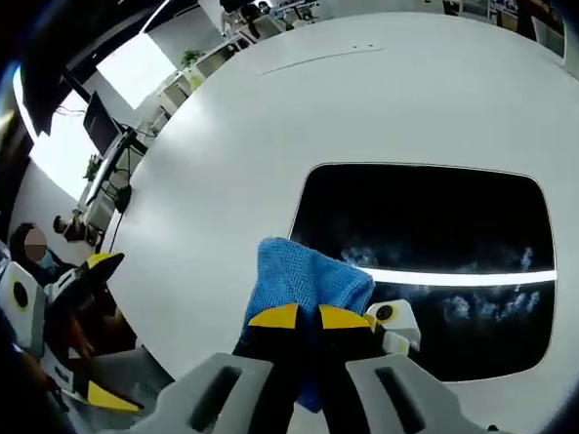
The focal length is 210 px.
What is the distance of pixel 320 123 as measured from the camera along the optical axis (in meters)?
0.227

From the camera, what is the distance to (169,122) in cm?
63.2

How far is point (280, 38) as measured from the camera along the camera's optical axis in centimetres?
65.0

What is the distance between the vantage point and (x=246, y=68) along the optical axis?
52.5cm

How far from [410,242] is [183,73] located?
180.40 inches

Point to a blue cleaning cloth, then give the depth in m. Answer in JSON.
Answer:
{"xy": [301, 281], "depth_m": 0.116}

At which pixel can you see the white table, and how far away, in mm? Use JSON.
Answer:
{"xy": [266, 142], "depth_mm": 253}

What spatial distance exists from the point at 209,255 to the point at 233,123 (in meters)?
0.240

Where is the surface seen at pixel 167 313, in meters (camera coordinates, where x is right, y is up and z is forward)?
(-0.148, -0.117, 0.196)

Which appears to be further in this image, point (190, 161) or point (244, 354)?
point (190, 161)

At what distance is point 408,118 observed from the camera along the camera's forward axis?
17.5 centimetres

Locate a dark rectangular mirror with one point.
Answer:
(433,250)

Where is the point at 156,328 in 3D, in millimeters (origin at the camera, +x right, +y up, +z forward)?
(-171, -142, 193)

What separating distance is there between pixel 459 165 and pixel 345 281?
0.464ft

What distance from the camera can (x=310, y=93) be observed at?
27.4cm

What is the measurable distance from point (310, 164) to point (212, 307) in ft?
0.563

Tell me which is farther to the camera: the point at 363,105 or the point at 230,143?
the point at 230,143

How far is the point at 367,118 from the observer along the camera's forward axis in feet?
0.653

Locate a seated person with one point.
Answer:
(27, 255)

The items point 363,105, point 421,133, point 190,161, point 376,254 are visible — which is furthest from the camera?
point 190,161

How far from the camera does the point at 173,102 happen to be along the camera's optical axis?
11.805 ft
